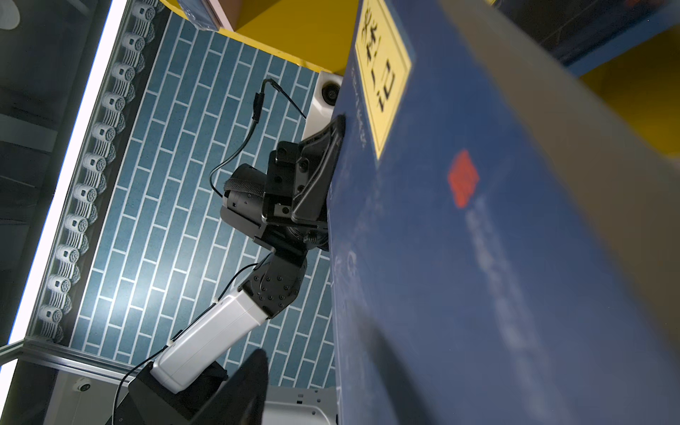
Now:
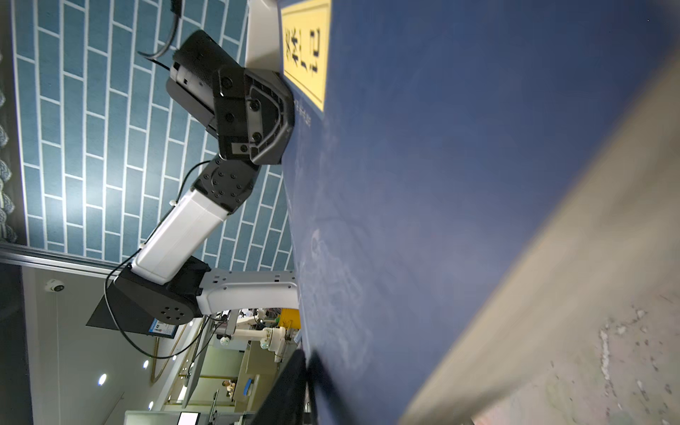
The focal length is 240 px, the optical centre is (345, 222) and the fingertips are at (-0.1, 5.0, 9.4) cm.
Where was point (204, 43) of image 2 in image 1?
[248, 175]
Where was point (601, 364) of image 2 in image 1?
out of view
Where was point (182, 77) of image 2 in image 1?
[231, 202]
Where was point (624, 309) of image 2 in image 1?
out of view
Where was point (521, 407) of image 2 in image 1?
out of view
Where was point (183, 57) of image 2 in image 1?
[233, 182]
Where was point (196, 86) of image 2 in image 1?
[243, 204]
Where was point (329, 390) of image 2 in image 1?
out of view
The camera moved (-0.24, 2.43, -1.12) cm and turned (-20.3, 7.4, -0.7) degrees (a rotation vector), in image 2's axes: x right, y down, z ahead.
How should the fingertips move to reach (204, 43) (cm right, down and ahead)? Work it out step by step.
Match in image 1: (248, 175)
Lens distortion: small, but non-square pixels can throw off triangulation
Estimated depth ≈ 21.6 cm
Right of the camera ≈ -12.8 cm
Down from the camera ≈ -15.2 cm
From the fingertips = (right, down, depth) − fingertips = (-12.8, -15.2, 21.6) − (-0.1, 5.0, 9.4) = (-12.7, -20.2, 12.2) cm
Between the fingers? no
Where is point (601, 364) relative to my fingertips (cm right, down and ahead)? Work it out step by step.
Match in image 1: out of view, so can't triangulate
Estimated depth ≈ 18.3 cm
Right of the camera ≈ 19.7 cm
Down from the camera ≈ 10.2 cm
From the fingertips = (right, down, depth) − fingertips = (19.7, 10.2, 18.3) − (-0.1, 5.0, 9.4) = (19.8, 5.2, 8.9) cm
Between the fingers? no
